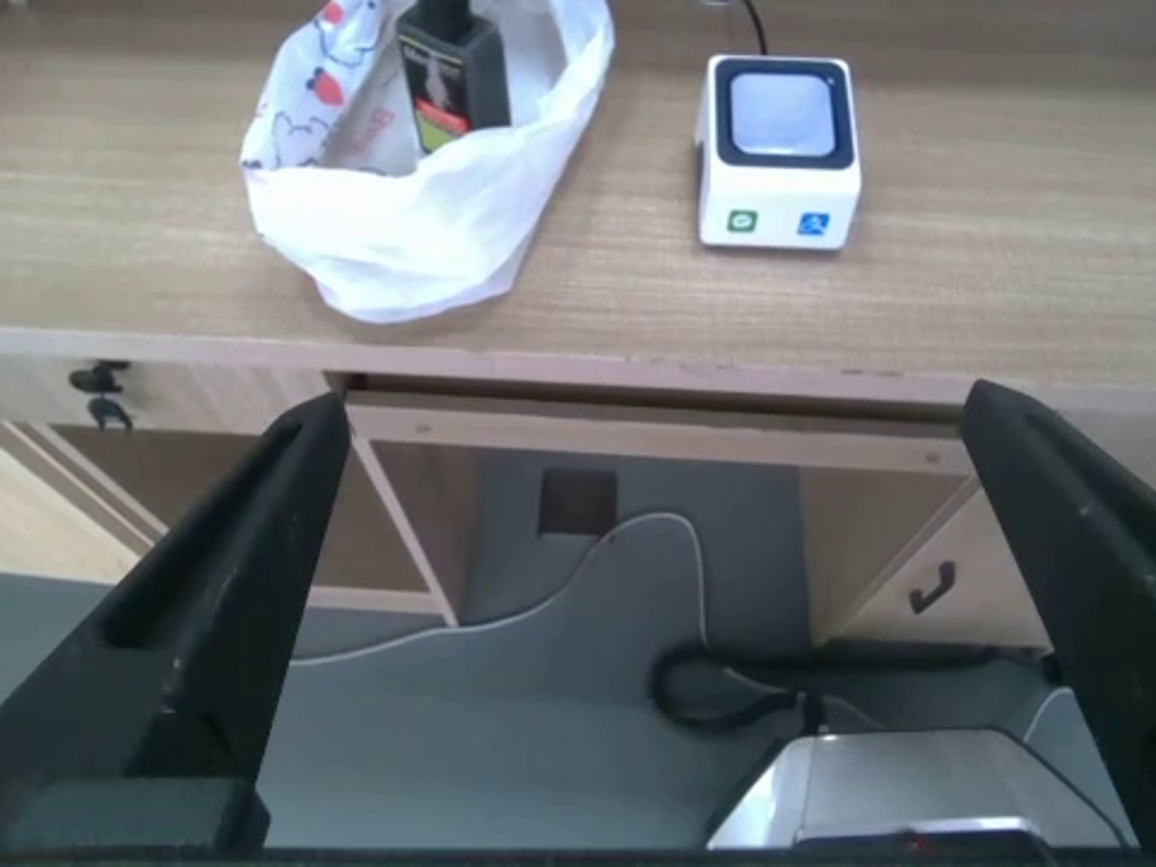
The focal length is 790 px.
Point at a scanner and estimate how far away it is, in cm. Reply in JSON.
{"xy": [781, 148], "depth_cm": 48.9}
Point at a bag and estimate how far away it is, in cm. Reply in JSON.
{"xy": [410, 196], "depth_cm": 42.1}
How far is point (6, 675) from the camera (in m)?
1.126
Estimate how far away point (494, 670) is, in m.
1.100
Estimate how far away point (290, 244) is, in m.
0.452
